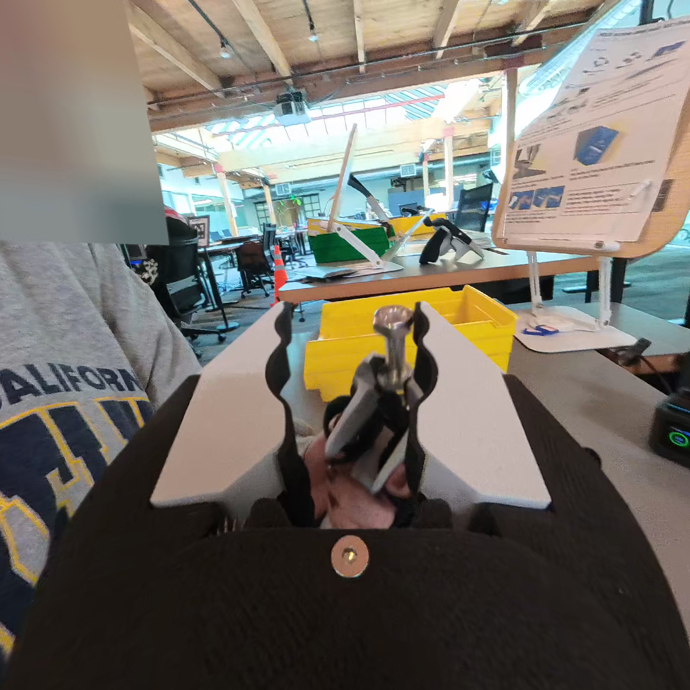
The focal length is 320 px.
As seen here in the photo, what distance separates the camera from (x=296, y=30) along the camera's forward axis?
14.010ft

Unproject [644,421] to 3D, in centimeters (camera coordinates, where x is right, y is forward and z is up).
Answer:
(33.1, 35.2, -8.3)

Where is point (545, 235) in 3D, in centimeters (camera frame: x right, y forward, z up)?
(36.2, 56.6, 19.9)

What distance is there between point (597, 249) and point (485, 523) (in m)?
0.567

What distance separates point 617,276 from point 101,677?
930 millimetres

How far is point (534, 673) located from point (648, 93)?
0.658 m

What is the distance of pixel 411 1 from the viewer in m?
3.973

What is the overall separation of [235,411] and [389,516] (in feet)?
0.558

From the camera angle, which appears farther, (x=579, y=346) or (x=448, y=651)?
(x=579, y=346)

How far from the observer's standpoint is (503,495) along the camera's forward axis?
63 mm

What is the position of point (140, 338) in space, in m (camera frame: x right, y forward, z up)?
(-0.199, 0.320, 0.008)

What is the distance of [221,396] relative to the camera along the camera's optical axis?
8.7cm

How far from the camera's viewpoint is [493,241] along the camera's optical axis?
683mm

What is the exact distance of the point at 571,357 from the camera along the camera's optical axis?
0.506 m

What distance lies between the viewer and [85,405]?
0.742 feet

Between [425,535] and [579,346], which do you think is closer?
[425,535]

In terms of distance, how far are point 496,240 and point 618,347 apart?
305 millimetres

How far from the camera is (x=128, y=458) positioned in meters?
0.072

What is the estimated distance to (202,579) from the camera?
0.163ft

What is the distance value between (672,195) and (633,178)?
60mm
